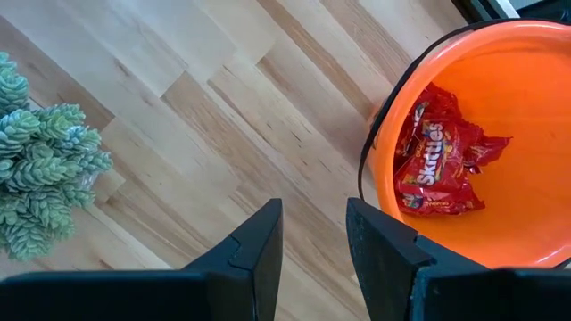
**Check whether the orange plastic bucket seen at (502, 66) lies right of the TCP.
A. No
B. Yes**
B

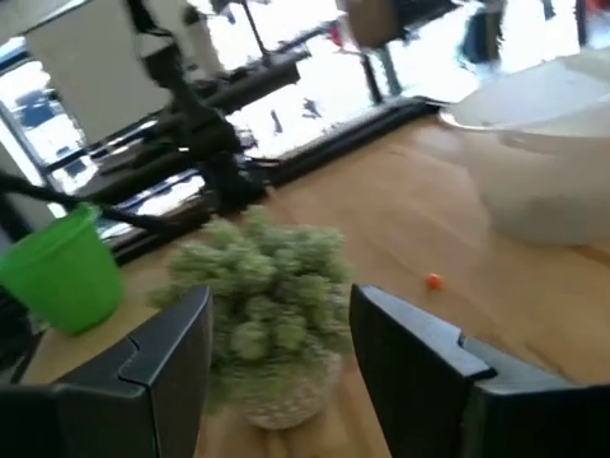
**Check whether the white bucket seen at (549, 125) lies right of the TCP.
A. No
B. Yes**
B

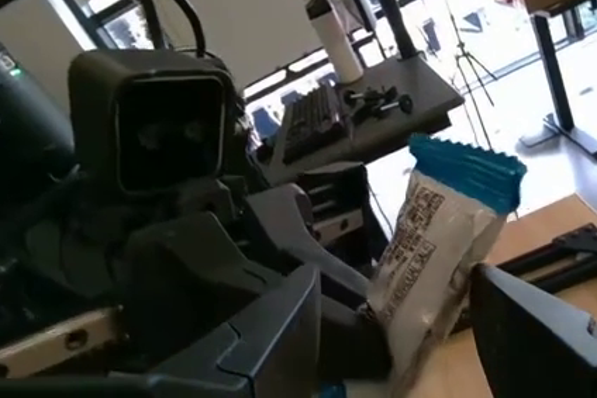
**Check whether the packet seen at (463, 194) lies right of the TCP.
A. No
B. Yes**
B

